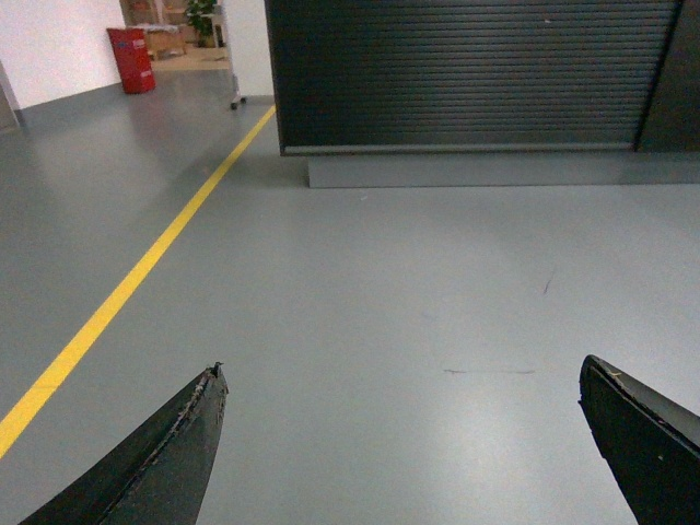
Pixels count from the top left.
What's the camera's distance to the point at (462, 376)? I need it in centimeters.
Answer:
About 87.7 centimeters
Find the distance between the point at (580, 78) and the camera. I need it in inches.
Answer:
About 59.1 inches
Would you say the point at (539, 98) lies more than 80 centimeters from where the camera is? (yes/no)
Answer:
Yes
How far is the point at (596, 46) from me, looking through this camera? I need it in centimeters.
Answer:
About 145.4 centimeters
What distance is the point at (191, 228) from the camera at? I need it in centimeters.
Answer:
About 146.8 centimeters
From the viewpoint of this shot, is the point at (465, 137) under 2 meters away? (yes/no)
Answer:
Yes
